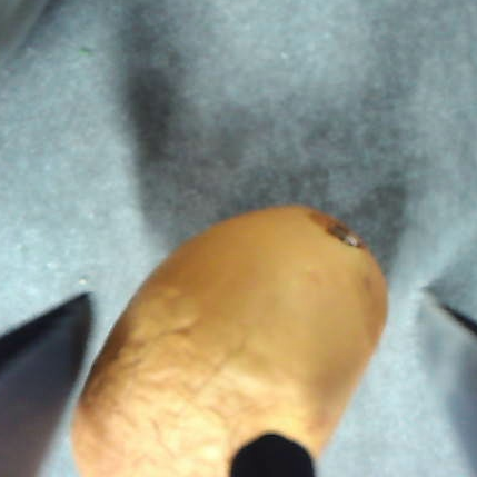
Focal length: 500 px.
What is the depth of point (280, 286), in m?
0.106
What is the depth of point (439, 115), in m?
0.121
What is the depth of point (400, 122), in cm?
12.4
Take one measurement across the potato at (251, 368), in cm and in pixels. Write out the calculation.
Real size: about 5.5 cm
Opposite edges: (127, 307), (342, 414)
Size in pixels = sqrt((342 - 127)^2 + (414 - 307)^2) = 240 px
